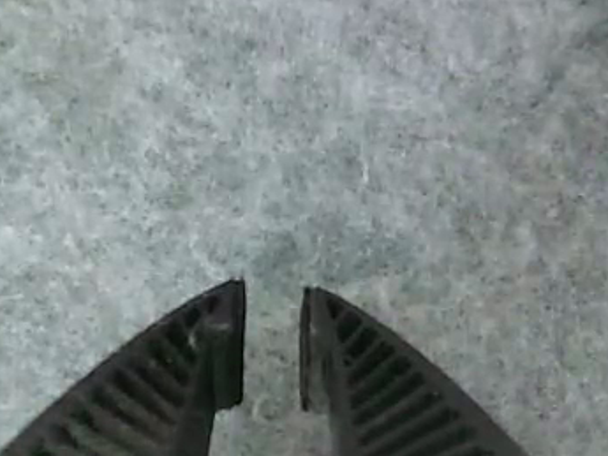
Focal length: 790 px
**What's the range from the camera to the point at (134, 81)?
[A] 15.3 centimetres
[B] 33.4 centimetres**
A

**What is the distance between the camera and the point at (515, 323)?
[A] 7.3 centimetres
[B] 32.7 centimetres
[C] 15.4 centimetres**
C

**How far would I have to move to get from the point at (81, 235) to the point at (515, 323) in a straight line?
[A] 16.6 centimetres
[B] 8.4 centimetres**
B

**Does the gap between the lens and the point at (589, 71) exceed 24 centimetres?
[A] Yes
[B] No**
B

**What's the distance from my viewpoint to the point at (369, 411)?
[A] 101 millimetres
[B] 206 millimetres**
A

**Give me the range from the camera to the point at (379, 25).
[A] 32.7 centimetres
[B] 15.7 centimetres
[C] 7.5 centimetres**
B

